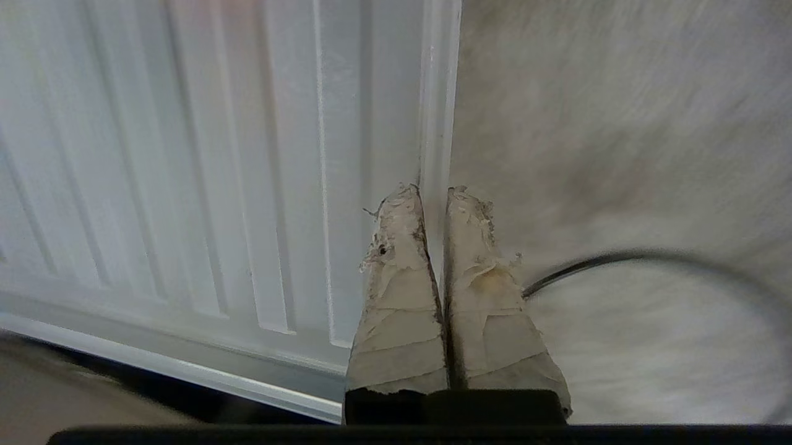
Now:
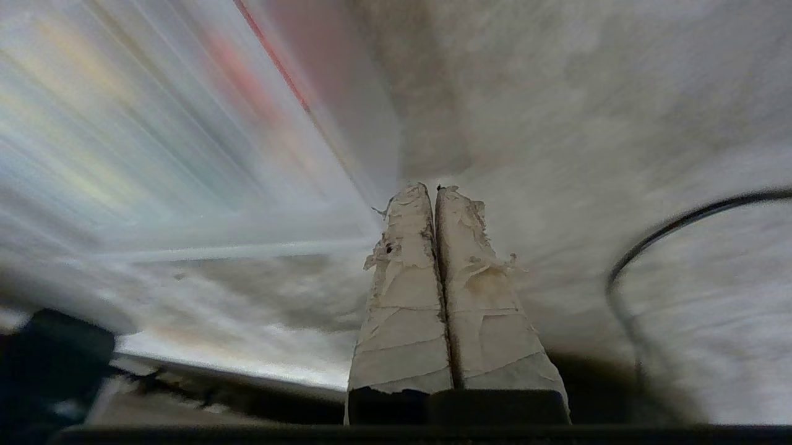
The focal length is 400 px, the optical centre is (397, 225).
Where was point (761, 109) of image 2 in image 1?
[653, 172]
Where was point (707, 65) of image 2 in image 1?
[613, 114]
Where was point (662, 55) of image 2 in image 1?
[577, 93]
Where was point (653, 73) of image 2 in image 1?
[566, 110]
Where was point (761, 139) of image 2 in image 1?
[650, 202]
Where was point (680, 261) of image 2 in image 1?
[569, 311]
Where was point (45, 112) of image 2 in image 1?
out of view
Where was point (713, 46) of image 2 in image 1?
[620, 97]
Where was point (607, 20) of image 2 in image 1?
[532, 44]
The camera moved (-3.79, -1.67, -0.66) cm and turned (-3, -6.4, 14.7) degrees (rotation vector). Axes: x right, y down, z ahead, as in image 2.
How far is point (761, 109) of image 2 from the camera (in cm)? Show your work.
Match in image 1: (653, 172)
Lens distortion: small
Corrected for the turn = (653, 172) rotated by (3, 6.4, -14.7) degrees = (697, 70)
Shift in x = 697 − 761 = -64 px
Pixels from centre = 697 − 397 = 300 px
Depth = (focal length × move right − pixels from centre × move ahead) ÷ shift = (400 × (-3.79) − 300 × (-0.66)) ÷ (-64) = (-1516 − (-198)) ÷ (-64) = -1318 ÷ (-64) = 20.6 cm
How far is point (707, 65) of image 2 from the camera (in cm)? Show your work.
Match in image 1: (613, 114)
Lens distortion: small
Corrected for the turn = (613, 114) rotated by (3, 6.4, -14.7) degrees = (637, 21)
Shift in x = 637 − 707 = -70 px
Pixels from centre = 637 − 397 = 240 px
Depth = (focal length × move right − pixels from centre × move ahead) ÷ shift = (400 × (-3.79) − 240 × (-0.66)) ÷ (-70) = (-1516 − (-158.4)) ÷ (-70) = -1357.6 ÷ (-70) = 19.4 cm
